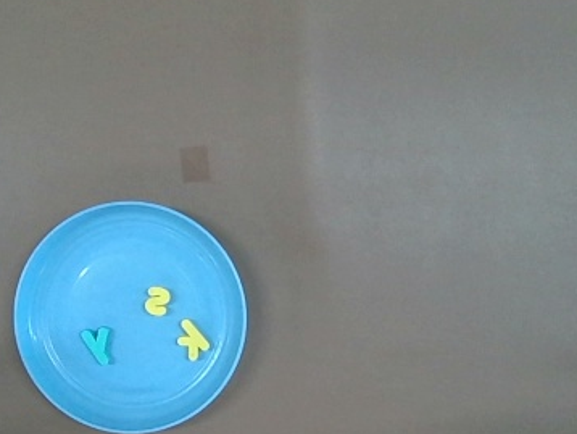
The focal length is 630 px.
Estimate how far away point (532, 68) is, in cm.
53.0
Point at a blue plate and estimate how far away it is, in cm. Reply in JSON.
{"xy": [131, 312], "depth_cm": 54.8}
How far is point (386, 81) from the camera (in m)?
0.53
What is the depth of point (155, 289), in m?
0.54
